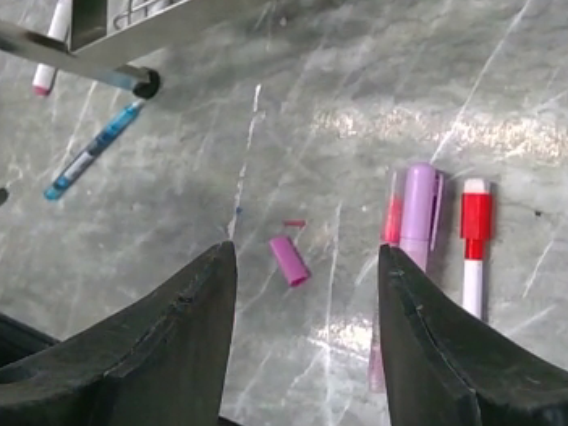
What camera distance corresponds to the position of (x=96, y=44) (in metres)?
0.40

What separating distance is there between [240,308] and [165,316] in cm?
31.3

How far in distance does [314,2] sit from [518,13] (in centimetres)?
13.1

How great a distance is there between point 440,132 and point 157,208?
21.6 cm

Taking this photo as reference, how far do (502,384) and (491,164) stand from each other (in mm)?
269

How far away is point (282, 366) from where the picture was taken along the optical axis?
388mm

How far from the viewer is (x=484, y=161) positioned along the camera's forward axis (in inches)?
12.74

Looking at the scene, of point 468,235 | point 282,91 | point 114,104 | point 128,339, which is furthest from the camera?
point 114,104

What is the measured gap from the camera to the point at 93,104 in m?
0.51

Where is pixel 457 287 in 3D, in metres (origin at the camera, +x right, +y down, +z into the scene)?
(0.090, 0.039, 0.328)

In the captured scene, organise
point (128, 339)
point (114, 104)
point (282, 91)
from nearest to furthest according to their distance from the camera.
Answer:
point (128, 339)
point (282, 91)
point (114, 104)

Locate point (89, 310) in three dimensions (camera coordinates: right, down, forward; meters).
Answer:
(-0.146, 0.073, 0.495)

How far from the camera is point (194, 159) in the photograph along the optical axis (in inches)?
17.41

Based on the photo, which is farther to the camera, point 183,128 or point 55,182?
point 55,182

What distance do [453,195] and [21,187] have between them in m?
0.39

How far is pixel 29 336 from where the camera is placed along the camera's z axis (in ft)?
1.74

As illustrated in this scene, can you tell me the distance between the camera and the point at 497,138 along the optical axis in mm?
320

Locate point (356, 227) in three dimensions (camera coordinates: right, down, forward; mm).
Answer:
(42, 8, 365)

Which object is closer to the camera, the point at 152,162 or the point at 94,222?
the point at 152,162

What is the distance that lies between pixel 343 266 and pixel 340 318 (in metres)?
0.03

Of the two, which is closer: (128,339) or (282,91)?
(128,339)

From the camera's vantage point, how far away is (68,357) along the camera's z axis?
0.280 ft

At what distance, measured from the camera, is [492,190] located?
1.051 feet
